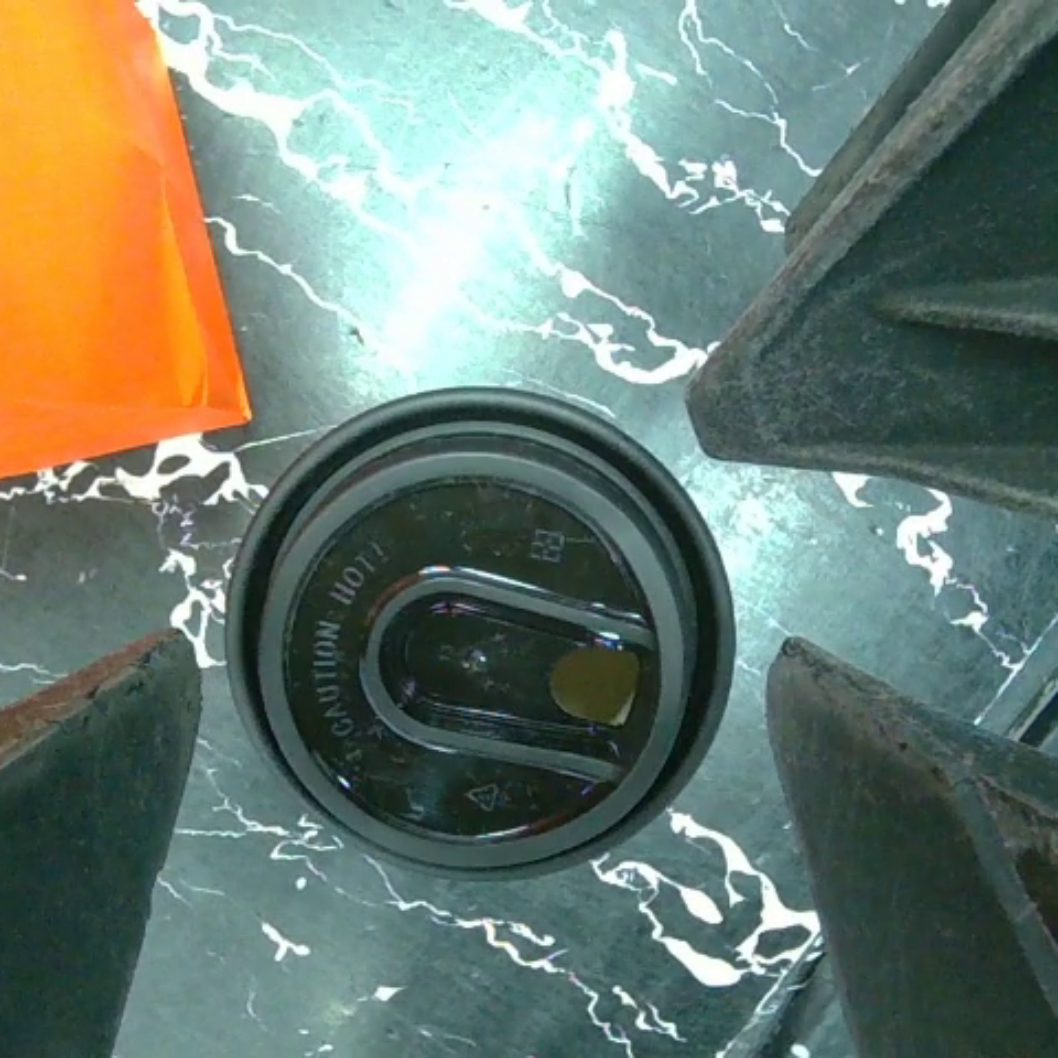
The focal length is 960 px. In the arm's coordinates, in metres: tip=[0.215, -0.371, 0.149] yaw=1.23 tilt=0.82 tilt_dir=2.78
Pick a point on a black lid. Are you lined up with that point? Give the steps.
Black lid: at (483, 618)
Spot straight below the gripper: (480, 647)
Gap right in the image ≈ 0.001 m
Gap up in the image ≈ 0.004 m
Image right, in the arm's axes = (cos(yaw), sin(yaw)) = (cos(1.23), sin(1.23)) = (0.334, 0.942)
Image up, in the arm's axes = (-sin(yaw), cos(yaw)) = (-0.942, 0.334)
Move = gap right · image right + gap up · image up = 0.001 · (0.334, 0.942) + 0.004 · (-0.942, 0.334) = (-0.003, 0.002) m
Goal = tip + move = (0.215, -0.371) + (-0.003, 0.002) = (0.212, -0.369) m
Length of the move = √((-0.003)² + 0.002²) = 0.004 m
Lined up (within 0.02 m)? 0.004 < 0.02, so yes
